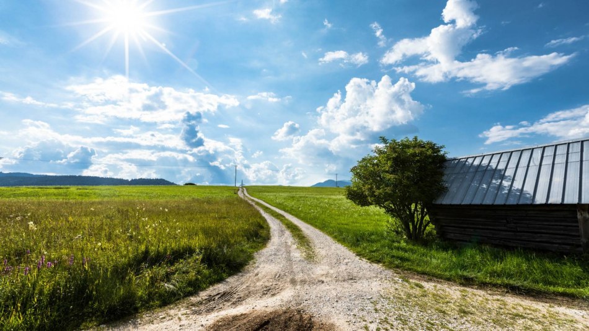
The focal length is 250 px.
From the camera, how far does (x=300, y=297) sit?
7.22 metres

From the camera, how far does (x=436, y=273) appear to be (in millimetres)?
9133

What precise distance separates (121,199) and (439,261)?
43255 mm

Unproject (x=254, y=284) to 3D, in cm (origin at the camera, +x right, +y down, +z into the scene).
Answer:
(-133, 396, 841)

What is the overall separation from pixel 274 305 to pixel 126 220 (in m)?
13.0

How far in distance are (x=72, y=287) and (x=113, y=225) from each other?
27.6 feet

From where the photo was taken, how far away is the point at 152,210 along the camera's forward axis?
22.2 metres

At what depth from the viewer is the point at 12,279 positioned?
616 cm

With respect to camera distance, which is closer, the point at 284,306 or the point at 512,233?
the point at 284,306

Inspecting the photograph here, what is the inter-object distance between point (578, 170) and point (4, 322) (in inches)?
700

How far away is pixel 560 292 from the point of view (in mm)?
7547

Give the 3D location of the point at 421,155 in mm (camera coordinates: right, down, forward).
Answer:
(6677, -504, 13289)

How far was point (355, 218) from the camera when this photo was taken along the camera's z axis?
931 inches

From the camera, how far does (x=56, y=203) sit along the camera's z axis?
2828 centimetres

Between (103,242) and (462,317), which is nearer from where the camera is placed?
(462,317)

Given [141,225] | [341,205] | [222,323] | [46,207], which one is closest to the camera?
[222,323]

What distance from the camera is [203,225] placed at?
48.7 ft

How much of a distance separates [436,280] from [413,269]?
3.33ft

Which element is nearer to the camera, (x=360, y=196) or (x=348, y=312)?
(x=348, y=312)

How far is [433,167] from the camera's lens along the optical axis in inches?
545

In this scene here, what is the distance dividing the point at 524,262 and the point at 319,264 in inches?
289

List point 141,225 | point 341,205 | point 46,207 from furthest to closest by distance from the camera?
point 341,205, point 46,207, point 141,225

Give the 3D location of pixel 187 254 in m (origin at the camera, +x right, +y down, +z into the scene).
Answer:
(-4.04, 3.36, 9.59)
